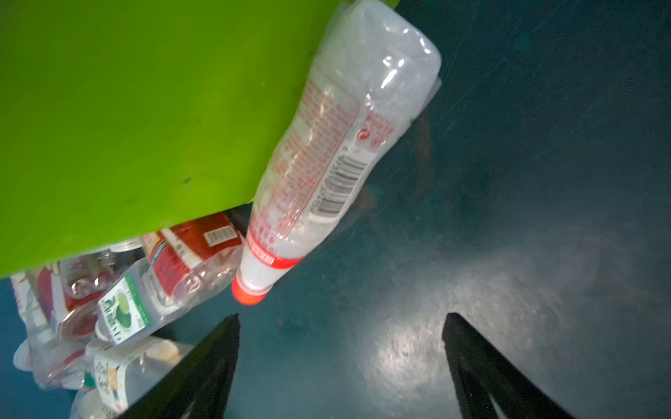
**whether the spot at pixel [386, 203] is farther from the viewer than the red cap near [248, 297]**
No.

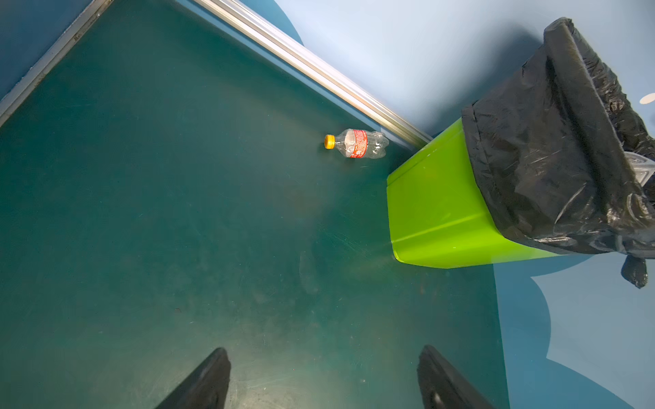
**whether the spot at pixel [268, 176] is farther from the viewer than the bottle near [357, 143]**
No.

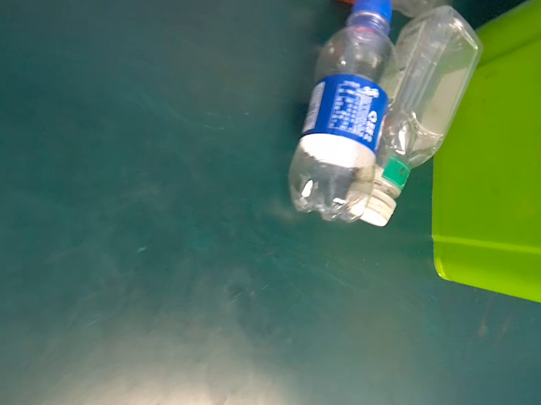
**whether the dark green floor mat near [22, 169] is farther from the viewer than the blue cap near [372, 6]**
No.

